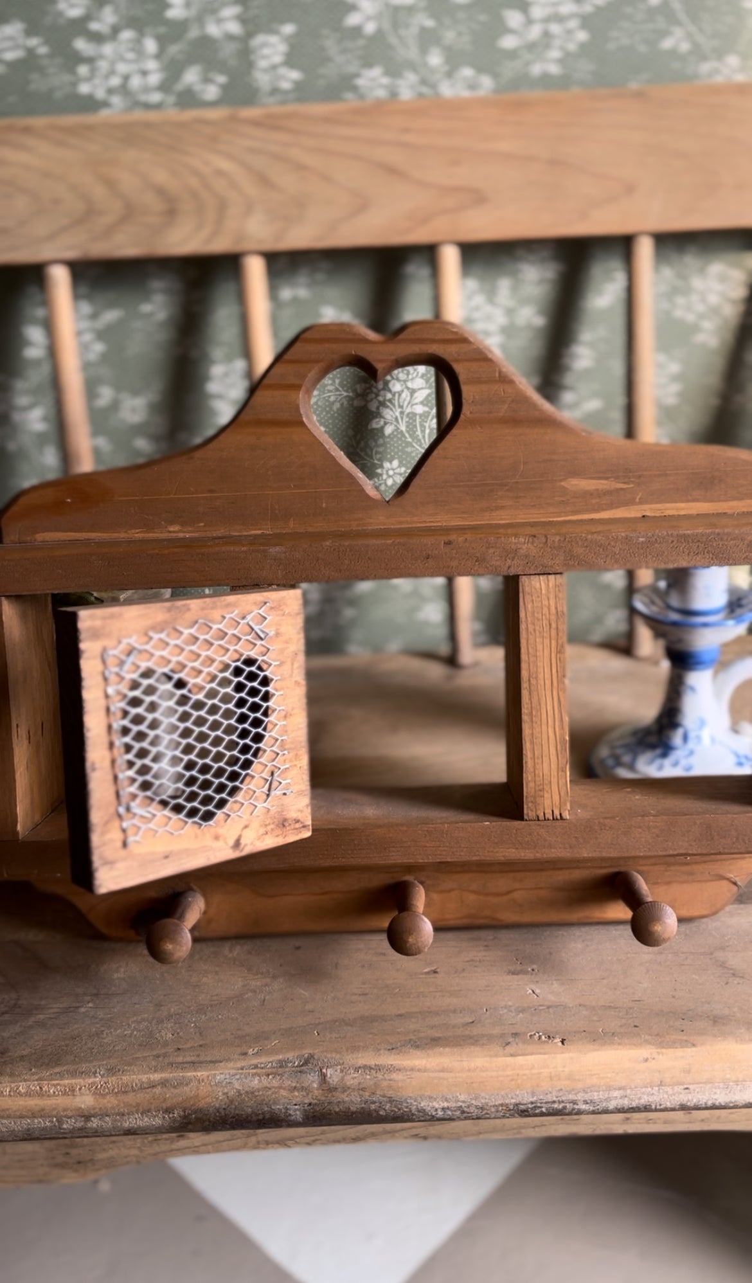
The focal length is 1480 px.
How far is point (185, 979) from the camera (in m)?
0.892
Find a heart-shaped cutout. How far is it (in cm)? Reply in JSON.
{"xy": [195, 735], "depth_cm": 79.3}
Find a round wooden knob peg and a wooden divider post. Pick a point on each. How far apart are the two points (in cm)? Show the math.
Round wooden knob peg: at (646, 911), depth ≈ 81.5 cm
Wooden divider post: at (538, 695), depth ≈ 82.5 cm
Offset across the image ≈ 13.2 cm
Depth offset = 82.5 - 81.5 = 1.0 cm
Straight-line distance = √(offset across the image² + depth offset²) = √(13.2² + 1.0²) = 13.2 cm
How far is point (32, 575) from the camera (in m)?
0.801
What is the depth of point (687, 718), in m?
1.045
